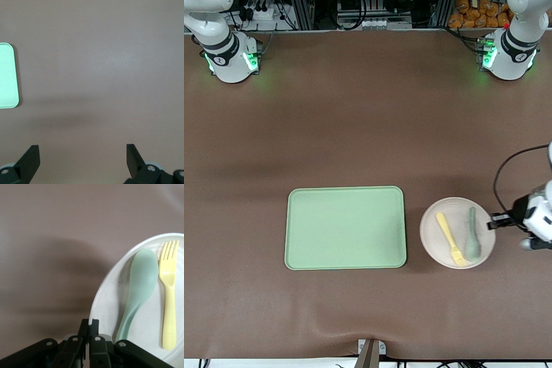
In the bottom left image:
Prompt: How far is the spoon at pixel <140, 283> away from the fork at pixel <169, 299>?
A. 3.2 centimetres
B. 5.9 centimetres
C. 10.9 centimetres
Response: B

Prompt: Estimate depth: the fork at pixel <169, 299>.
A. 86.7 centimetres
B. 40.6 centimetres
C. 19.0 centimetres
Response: C

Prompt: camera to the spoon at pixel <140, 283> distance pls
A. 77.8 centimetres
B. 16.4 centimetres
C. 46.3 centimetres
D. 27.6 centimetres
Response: B

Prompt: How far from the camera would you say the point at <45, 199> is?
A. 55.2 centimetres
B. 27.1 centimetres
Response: B

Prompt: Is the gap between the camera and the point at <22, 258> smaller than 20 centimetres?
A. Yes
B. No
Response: B

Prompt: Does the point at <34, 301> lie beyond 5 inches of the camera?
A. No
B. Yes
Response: B

